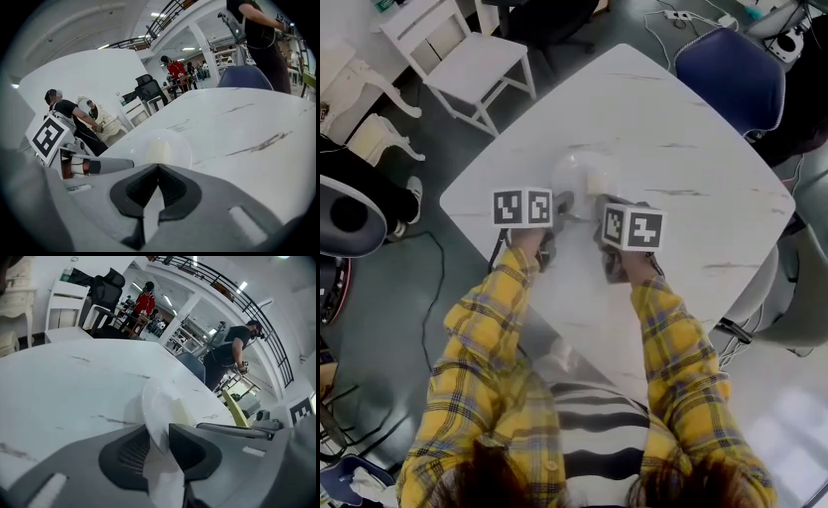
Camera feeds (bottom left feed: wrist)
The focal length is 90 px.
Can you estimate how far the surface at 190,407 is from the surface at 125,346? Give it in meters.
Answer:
0.249
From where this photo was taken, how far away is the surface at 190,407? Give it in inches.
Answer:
8.4
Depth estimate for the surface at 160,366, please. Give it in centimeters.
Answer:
27.5
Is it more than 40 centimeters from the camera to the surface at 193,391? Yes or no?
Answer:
No
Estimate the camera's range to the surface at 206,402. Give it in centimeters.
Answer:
31.4
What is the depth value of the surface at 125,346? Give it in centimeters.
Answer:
23.4
